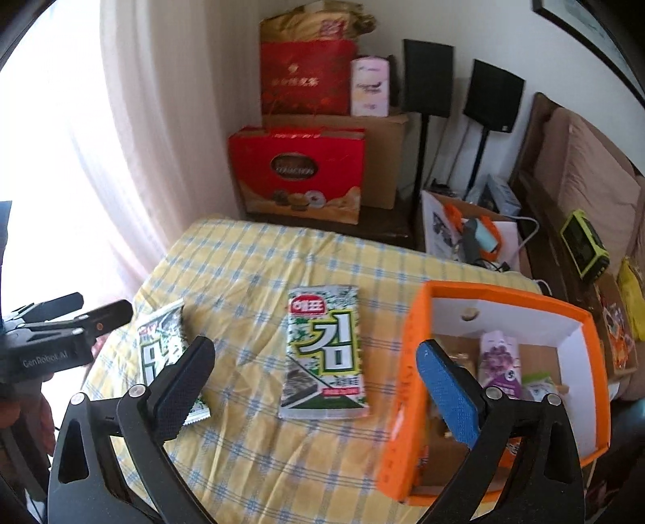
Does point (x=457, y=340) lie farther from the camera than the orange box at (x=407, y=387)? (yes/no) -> Yes.
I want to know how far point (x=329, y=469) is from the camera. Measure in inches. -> That's 6.2 in.
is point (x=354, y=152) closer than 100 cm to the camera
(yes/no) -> Yes.
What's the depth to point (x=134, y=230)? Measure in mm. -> Around 342 mm.
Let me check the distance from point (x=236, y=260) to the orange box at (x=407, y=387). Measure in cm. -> The distance is about 25.9 cm.
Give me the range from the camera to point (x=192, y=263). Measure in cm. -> Somewhere near 32.6 cm.
